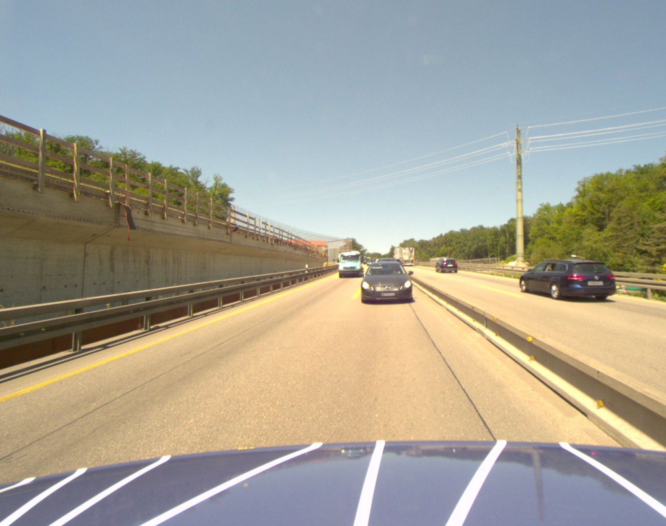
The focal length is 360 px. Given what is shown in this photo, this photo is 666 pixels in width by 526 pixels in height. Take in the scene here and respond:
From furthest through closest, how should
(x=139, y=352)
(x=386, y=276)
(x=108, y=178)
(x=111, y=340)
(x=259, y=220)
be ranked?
(x=259, y=220)
(x=386, y=276)
(x=108, y=178)
(x=111, y=340)
(x=139, y=352)

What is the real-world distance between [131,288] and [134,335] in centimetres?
678

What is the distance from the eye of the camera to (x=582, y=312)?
379 inches

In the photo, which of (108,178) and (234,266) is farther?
(234,266)

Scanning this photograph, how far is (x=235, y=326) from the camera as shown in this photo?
9.83 m

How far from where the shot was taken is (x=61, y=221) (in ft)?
37.7

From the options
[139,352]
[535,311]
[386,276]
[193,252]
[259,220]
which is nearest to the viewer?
[139,352]

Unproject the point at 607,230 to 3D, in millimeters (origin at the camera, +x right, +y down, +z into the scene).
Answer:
(54211, -6321, 63512)

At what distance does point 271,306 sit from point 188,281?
864cm

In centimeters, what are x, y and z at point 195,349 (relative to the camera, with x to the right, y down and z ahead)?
(-264, 170, 753)

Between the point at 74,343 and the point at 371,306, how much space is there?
7999 mm

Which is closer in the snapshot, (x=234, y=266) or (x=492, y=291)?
(x=492, y=291)

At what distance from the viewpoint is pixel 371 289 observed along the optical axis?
39.3ft

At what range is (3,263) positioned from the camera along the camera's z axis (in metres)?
11.0

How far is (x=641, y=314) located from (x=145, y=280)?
18.4 meters

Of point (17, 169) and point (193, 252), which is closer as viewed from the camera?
point (17, 169)

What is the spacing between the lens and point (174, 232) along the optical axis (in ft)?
56.4

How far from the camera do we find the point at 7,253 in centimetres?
1113

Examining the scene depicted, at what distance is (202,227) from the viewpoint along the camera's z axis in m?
19.8

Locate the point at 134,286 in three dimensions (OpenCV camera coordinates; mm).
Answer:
(-8058, 998, 16248)

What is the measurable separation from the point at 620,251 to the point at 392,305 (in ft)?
240

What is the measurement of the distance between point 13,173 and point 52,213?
138cm

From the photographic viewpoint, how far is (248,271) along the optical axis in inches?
1174
